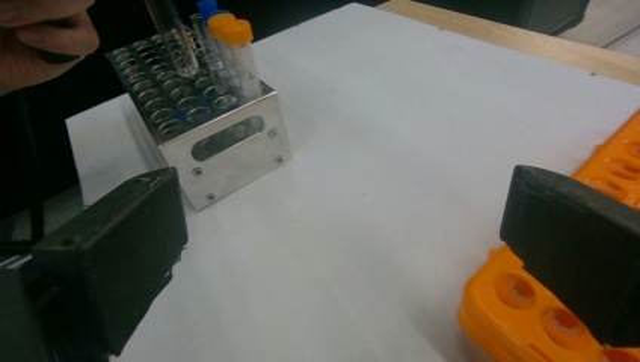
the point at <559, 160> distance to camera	26.7 centimeters
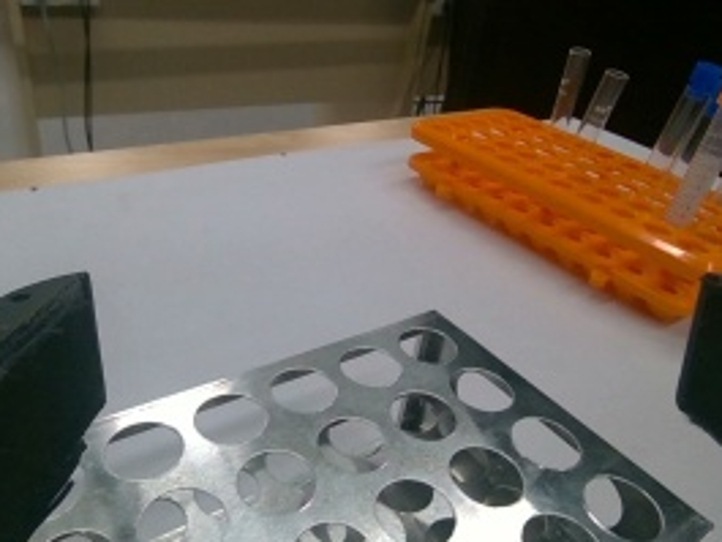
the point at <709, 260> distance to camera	33.3 centimeters
